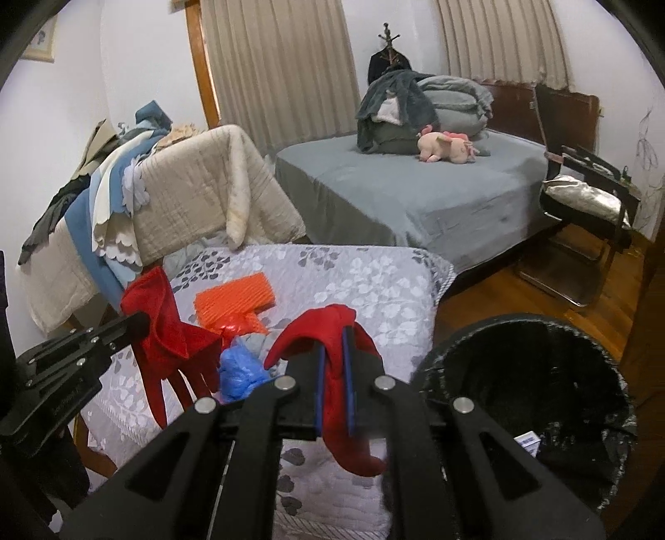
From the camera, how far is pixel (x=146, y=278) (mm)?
Its depth is about 153 millimetres.

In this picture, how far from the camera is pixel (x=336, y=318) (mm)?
Somewhere near 121 millimetres.

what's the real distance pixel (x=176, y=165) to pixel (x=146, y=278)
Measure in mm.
Around 507 millimetres.

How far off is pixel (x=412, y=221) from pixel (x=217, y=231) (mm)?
562 millimetres

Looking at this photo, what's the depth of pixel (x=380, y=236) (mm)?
Roughly 745 millimetres from the viewpoint.

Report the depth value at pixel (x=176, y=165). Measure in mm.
Roughly 501 millimetres.

